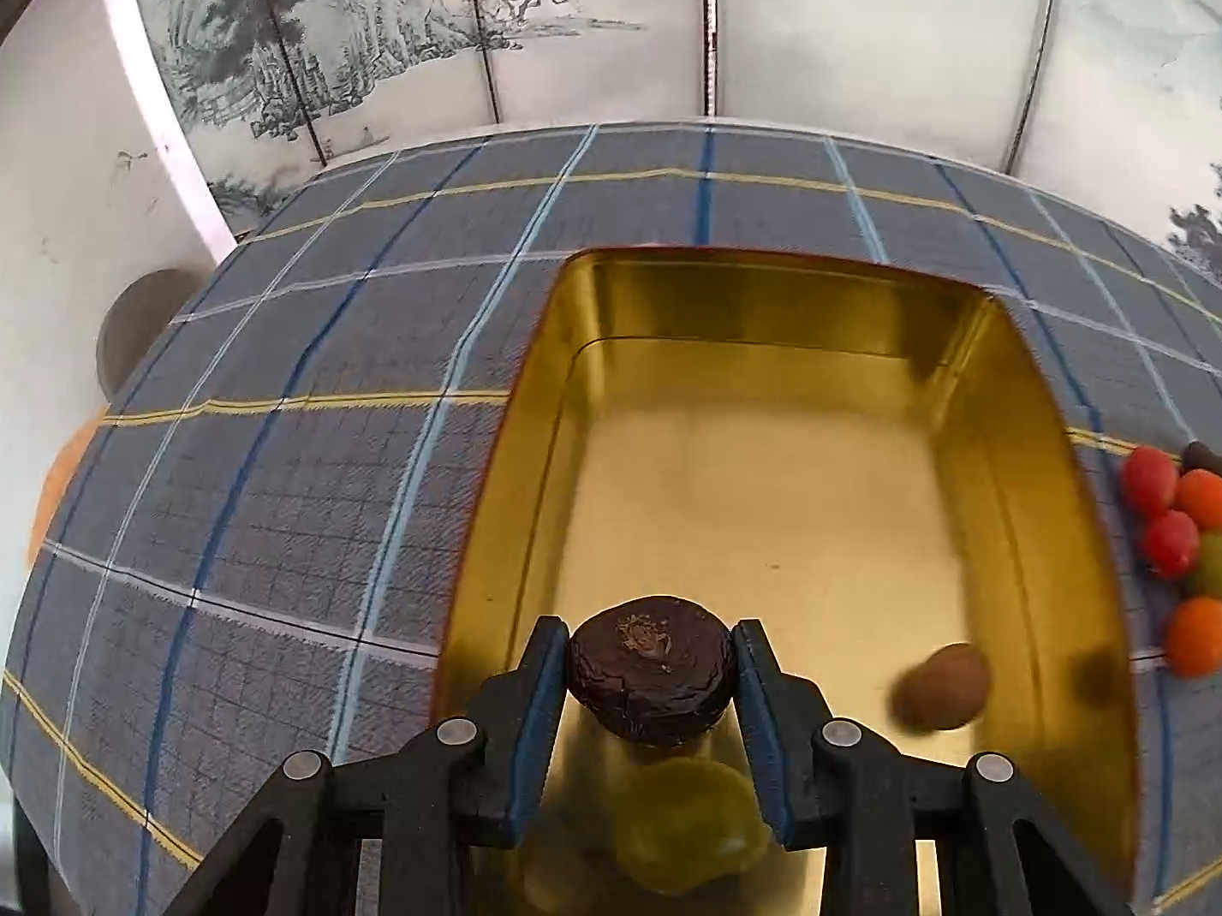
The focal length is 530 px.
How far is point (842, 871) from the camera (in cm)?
4.9
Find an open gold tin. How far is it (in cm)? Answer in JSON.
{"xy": [782, 285], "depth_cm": 18.8}
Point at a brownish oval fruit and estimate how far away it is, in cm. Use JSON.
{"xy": [942, 685], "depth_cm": 12.1}
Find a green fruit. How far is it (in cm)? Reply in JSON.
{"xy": [688, 829], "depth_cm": 9.9}
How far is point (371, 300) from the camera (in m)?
0.26
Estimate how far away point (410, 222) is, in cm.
30.9
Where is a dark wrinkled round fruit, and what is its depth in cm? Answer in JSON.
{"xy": [649, 668], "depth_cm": 10.3}
